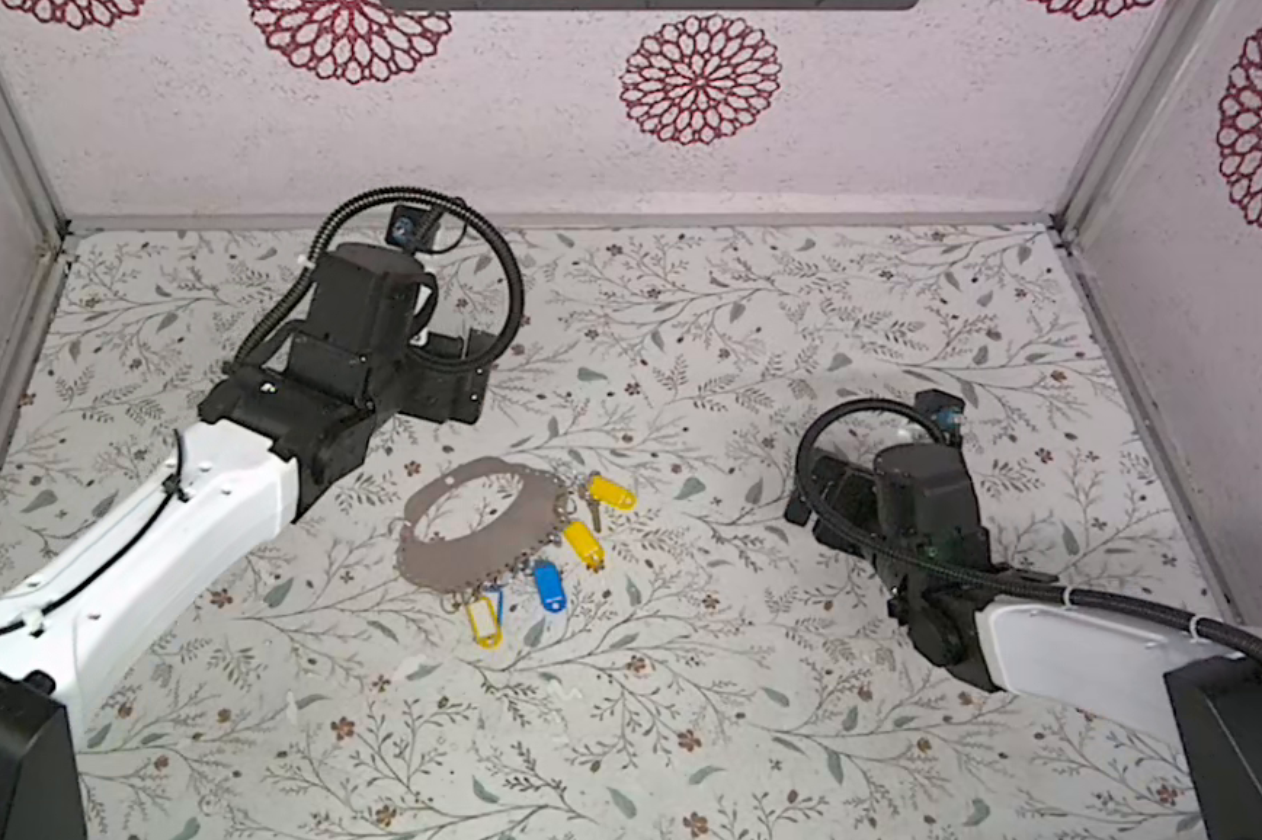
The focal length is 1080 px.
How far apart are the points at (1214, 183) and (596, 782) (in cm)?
81.5
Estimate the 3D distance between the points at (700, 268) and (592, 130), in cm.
19.4
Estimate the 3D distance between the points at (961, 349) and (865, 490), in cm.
34.7
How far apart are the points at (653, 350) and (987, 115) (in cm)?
45.3
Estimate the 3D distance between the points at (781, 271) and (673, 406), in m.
0.228
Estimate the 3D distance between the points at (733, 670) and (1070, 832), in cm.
27.2
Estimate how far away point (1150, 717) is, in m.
0.544
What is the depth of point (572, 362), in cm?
112.0
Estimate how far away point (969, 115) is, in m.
1.181
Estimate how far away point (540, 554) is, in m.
0.975
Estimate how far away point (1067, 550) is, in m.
0.978
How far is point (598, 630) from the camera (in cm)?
93.0
